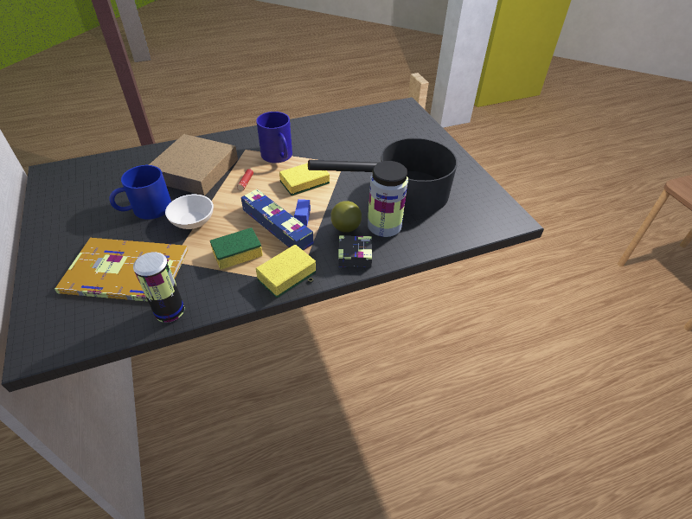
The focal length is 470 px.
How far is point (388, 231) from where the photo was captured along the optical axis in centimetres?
99.2

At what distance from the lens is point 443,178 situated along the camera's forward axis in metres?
1.003

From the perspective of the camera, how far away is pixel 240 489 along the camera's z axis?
147.0cm

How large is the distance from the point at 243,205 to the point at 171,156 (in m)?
0.248

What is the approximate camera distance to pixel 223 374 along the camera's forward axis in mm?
1748

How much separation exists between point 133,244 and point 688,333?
2.088m

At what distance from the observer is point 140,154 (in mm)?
1211

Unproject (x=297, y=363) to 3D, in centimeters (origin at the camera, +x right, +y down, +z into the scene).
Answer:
(-18.6, 39.6, 178.3)

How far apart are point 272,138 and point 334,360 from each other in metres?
0.953

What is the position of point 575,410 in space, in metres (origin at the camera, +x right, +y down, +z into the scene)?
(0.817, 0.537, 1.670)

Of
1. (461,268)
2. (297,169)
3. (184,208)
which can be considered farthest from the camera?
(461,268)

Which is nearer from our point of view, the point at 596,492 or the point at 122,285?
the point at 122,285

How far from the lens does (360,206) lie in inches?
42.55

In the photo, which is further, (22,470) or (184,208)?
(22,470)

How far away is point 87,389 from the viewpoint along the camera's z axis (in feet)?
3.983

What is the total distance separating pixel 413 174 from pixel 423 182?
174 mm

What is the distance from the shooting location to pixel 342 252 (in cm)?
93.6

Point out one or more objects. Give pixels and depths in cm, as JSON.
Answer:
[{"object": "pot", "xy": [419, 166], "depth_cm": 116.0}, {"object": "can", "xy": [159, 286], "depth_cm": 77.5}, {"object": "box", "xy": [355, 251], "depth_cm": 93.8}, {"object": "mug", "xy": [144, 197], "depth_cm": 99.5}]
